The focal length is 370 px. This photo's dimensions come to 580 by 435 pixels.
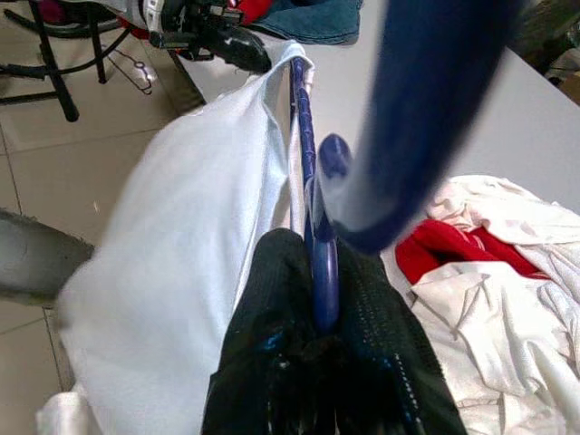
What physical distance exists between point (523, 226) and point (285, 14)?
477mm

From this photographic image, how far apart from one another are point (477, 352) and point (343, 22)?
0.557 meters

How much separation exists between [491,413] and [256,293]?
286 millimetres

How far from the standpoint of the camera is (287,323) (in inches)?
2.42

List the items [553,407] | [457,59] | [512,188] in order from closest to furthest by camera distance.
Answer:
[457,59] < [553,407] < [512,188]

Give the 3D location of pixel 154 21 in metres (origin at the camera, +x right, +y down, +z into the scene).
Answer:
(-0.129, -0.181, 0.337)

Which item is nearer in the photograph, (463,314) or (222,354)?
(222,354)

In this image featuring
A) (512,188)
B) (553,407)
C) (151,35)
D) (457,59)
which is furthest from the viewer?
(512,188)

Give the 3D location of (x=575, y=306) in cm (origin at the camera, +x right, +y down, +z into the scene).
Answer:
(24.9, 8.2, 31.6)

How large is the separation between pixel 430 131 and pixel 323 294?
0.035 metres

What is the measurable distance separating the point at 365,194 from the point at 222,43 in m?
0.324

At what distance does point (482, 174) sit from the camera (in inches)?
20.42

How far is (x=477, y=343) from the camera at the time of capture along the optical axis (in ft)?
0.923

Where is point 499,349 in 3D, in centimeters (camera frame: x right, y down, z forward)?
(16.2, 10.5, 27.9)

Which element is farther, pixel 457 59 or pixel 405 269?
pixel 405 269

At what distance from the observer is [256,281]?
7.1cm

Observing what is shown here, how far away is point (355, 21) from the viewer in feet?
2.106

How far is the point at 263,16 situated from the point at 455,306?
1.711 ft

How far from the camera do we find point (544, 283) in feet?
1.127

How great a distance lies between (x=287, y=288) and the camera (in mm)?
68

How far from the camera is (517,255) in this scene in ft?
1.318

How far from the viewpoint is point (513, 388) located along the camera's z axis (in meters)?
0.269
